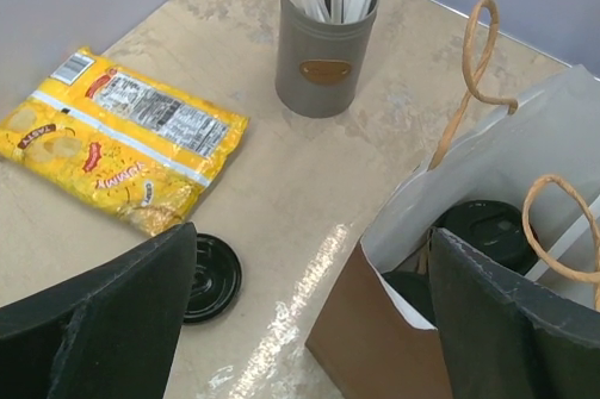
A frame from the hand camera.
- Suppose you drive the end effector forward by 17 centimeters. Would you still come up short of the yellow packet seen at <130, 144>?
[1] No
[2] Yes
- [2]
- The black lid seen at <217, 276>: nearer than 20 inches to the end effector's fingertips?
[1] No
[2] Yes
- [2]
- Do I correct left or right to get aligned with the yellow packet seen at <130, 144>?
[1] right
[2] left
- [2]
